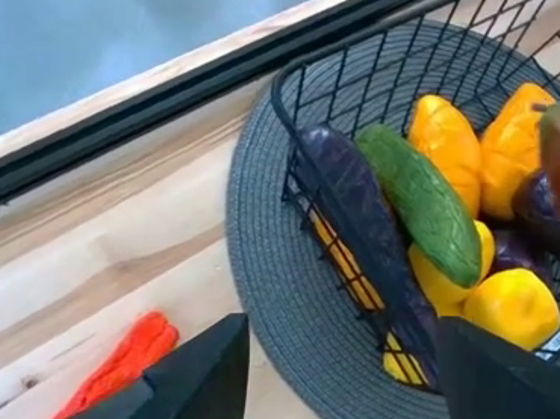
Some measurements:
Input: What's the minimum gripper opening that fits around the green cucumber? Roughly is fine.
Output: 3 cm
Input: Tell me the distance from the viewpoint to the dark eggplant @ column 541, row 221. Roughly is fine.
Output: 32 cm
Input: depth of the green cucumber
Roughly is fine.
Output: 28 cm
